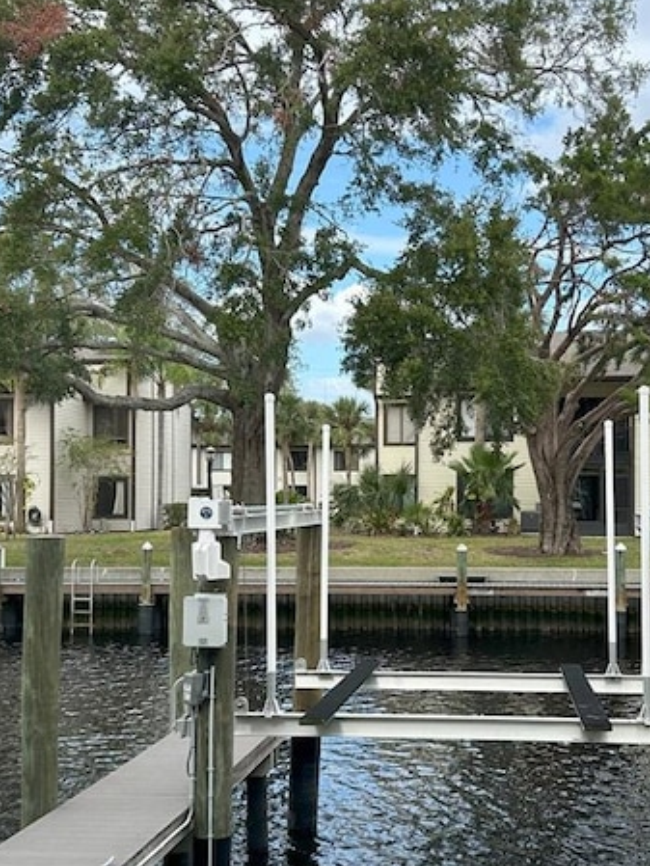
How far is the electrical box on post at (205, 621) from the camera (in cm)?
672.3
